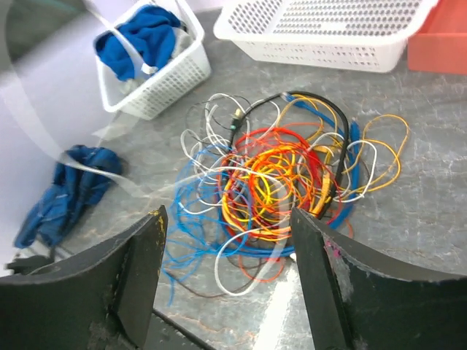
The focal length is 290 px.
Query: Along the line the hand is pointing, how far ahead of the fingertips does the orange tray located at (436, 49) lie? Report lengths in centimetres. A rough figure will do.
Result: The orange tray located at (436, 49) lies ahead of the gripper tips, along the gripper axis, by 29 cm.
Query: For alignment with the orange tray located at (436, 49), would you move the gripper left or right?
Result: Aligning the TCP with the orange tray located at (436, 49) requires a shift to the right.
